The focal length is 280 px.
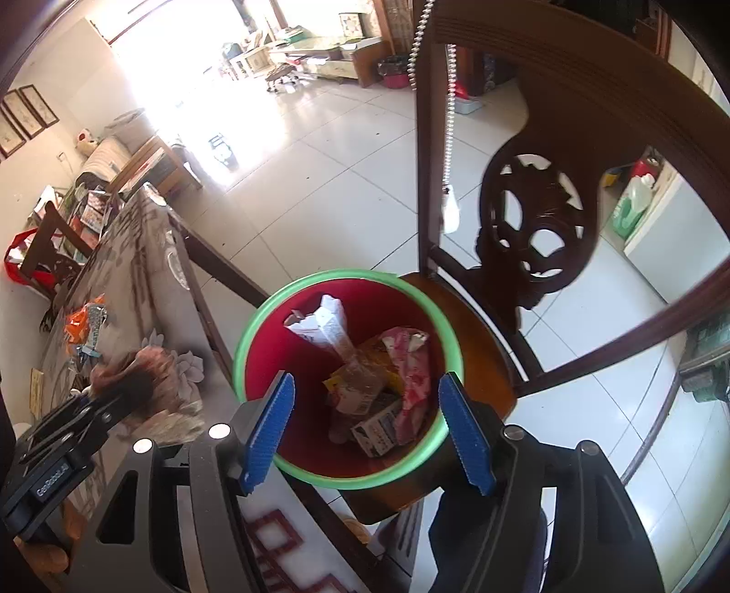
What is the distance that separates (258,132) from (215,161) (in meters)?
0.438

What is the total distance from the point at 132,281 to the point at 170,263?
0.080 m

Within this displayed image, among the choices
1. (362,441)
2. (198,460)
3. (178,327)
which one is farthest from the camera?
(362,441)

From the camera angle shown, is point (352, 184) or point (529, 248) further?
point (352, 184)

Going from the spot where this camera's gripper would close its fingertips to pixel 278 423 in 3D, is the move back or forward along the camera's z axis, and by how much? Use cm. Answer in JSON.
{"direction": "back", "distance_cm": 3.5}

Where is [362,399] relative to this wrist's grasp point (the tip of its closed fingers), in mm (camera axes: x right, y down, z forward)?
(-5, 86, 230)

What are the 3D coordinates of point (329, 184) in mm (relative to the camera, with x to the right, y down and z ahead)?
(-192, -653, 1375)

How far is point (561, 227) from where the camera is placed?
0.235 meters

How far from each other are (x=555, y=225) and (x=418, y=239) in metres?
0.292

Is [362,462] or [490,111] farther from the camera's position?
[490,111]

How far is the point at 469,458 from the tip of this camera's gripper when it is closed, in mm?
63

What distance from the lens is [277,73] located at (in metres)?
2.165

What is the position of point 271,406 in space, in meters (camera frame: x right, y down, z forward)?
(-0.033, 0.035, 0.091)

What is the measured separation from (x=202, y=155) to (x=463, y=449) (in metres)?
2.887

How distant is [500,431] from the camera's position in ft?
0.239

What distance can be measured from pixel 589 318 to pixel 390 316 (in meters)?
0.965

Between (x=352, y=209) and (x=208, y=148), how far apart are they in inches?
72.57

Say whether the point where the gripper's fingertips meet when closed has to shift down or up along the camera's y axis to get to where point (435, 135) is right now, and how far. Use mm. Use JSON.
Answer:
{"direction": "up", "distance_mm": 269}

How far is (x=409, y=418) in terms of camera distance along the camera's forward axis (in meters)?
0.338

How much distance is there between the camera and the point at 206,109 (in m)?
2.781

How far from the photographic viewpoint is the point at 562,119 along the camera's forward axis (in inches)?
6.29

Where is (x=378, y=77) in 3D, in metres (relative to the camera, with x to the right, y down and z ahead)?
(0.114, -1.950, 1.782)

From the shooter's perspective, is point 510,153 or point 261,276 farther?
point 261,276

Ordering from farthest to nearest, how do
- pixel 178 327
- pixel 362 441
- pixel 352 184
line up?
pixel 352 184
pixel 362 441
pixel 178 327

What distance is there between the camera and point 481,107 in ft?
4.654

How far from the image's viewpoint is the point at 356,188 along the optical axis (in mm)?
1316

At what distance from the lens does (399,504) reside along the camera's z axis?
0.420 meters
